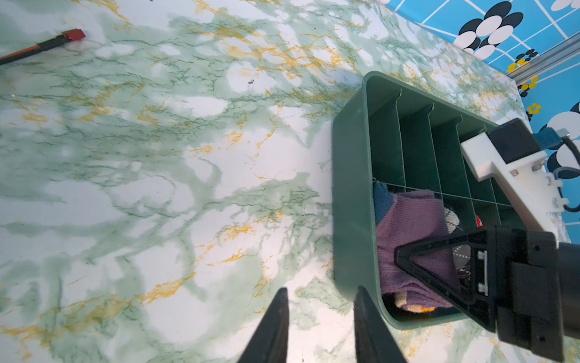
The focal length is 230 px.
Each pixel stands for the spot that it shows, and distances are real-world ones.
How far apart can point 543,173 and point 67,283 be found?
1.179ft

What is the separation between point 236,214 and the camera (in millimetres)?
243

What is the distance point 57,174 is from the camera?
205 millimetres

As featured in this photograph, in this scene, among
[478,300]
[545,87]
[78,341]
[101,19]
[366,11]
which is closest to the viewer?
[478,300]

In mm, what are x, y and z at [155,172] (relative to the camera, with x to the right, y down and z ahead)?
(-118, -9, 227)

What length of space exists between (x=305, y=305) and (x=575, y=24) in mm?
897

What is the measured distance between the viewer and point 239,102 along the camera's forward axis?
272 mm

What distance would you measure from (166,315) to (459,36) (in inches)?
30.45

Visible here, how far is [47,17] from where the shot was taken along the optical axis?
226mm

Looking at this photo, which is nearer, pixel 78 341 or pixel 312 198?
pixel 78 341

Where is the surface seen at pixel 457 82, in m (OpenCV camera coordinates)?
(0.380, -0.208, 0.470)

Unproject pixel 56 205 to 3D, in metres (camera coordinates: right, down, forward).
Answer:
(-0.171, 0.016, 0.200)

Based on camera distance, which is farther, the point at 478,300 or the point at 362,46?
the point at 362,46

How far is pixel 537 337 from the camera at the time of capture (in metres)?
0.119

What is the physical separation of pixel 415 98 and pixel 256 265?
0.263 metres

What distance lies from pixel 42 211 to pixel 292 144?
0.690 ft

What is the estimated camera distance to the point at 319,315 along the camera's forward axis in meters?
0.248

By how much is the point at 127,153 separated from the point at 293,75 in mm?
202

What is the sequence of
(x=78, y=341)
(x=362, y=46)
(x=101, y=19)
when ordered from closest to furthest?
(x=78, y=341) → (x=101, y=19) → (x=362, y=46)

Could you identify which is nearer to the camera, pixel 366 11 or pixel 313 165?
pixel 313 165

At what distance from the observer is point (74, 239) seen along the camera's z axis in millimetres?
200

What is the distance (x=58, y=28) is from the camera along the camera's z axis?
0.227 m

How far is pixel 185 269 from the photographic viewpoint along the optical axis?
21.8 centimetres
